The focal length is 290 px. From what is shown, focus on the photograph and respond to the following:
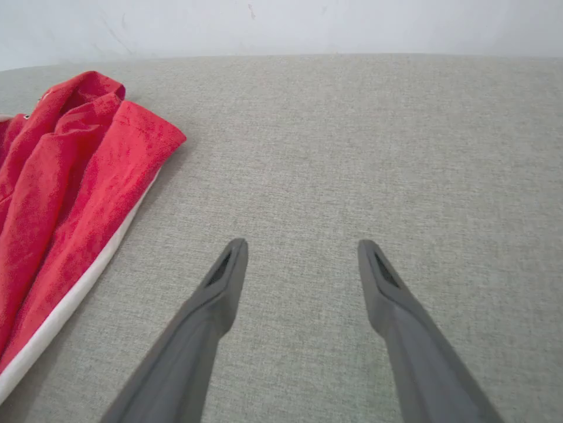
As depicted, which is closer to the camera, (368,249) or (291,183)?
(368,249)

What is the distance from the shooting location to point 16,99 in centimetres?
37.1

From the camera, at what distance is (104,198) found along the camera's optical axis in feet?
0.71

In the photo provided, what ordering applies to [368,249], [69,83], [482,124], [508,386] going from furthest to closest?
1. [69,83]
2. [482,124]
3. [508,386]
4. [368,249]

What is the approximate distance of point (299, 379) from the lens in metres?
0.15

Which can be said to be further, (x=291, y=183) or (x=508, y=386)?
(x=291, y=183)

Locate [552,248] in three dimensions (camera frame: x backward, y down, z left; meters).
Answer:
(-0.157, 0.022, -0.161)

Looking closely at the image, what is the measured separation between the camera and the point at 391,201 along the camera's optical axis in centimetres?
19.1

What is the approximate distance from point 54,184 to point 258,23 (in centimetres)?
36.0

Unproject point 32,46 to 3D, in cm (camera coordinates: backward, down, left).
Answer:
(-59.2, -33.1, 50.1)

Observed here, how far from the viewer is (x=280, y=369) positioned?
0.16 metres

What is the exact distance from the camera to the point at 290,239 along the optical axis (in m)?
0.19

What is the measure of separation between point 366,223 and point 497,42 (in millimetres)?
373

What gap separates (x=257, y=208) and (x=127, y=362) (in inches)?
4.81

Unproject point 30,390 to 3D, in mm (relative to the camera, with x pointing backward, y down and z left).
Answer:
(-181, 109, 154)

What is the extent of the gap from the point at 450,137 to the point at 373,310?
0.602 feet

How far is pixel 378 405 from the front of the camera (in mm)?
141

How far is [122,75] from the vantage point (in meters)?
0.36

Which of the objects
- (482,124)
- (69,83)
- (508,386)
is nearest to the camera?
(508,386)

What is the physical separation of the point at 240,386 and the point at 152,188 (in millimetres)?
159

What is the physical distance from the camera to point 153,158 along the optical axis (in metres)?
0.22

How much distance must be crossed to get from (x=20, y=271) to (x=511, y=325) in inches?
11.75

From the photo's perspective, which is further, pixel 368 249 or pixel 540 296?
pixel 540 296
